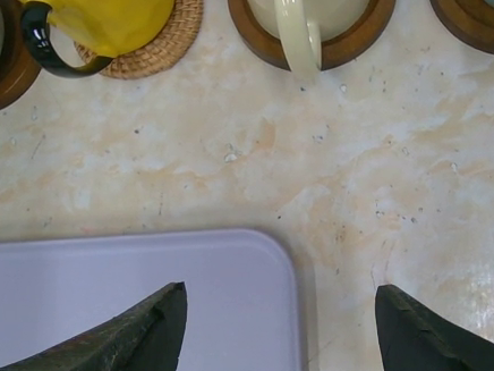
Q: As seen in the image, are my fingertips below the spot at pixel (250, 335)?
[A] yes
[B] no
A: B
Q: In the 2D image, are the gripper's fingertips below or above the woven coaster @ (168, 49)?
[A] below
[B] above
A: A
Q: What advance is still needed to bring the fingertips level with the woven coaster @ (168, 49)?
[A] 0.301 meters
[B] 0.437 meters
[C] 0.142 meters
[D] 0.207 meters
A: D
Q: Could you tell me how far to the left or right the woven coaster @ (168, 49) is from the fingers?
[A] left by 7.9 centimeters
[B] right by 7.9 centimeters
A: A
